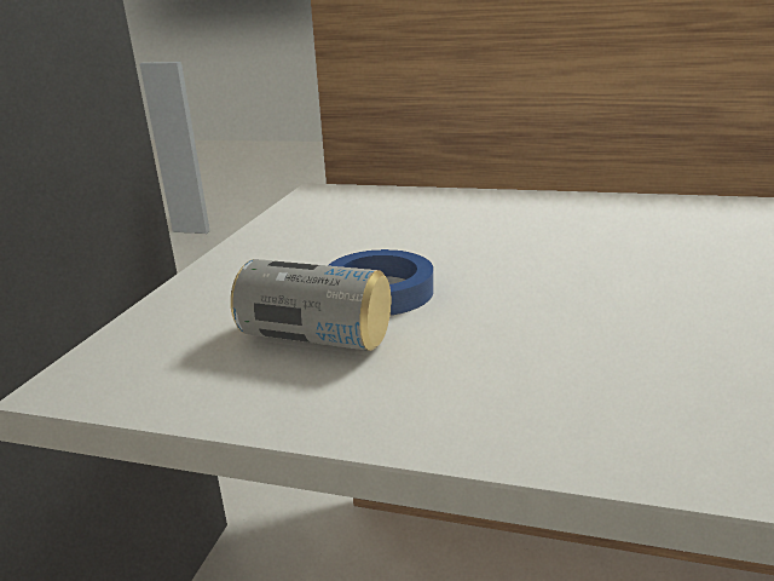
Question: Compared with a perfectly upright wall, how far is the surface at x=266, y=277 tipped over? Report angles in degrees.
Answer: 59

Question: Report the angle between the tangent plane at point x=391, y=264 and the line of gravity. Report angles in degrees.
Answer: 0

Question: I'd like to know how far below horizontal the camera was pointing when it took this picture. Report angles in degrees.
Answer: 25

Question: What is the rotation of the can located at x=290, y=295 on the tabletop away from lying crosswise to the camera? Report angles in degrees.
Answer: 18

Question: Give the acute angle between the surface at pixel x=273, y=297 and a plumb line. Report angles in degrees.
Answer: 31

